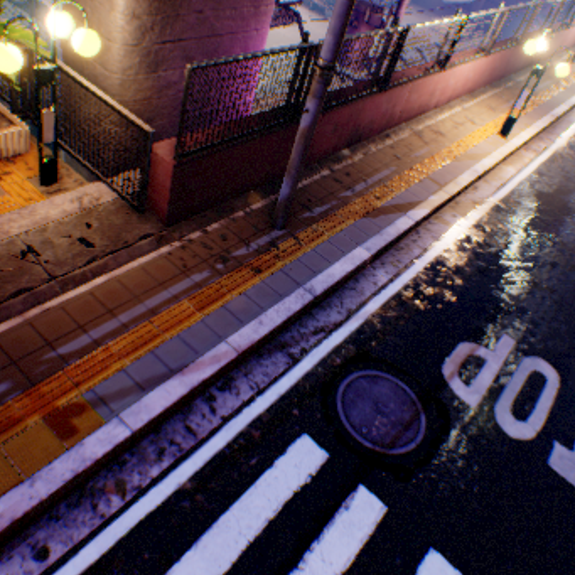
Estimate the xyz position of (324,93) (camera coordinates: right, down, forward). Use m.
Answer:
(0.44, -2.29, 6.14)

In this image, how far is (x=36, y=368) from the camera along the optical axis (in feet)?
17.1

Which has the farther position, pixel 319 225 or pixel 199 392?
pixel 319 225

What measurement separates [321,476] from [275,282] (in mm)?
2415

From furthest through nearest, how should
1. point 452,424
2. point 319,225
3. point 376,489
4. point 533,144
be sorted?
point 533,144, point 319,225, point 452,424, point 376,489

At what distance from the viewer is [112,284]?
613 centimetres

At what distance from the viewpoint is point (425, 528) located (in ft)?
17.3

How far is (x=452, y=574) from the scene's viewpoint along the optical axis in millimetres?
5030

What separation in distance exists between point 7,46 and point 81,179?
2004mm

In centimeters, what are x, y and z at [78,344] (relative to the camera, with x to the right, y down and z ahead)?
(-206, 54, 548)

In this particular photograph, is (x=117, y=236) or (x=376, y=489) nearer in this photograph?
(x=376, y=489)

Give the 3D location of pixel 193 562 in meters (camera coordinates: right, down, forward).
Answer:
(-0.75, 2.19, 4.59)

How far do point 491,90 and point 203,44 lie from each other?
965 centimetres

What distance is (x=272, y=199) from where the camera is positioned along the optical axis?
26.4ft

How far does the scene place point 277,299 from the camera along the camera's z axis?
660 centimetres

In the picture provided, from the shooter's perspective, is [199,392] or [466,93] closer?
[199,392]

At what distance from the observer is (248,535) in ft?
15.9

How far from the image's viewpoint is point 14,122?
6742mm

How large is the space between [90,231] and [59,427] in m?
2.44

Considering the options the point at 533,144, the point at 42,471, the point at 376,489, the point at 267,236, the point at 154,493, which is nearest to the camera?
the point at 42,471

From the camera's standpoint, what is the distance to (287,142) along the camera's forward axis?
7911 mm

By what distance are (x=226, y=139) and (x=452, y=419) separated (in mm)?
4306

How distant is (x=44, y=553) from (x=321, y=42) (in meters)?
6.27
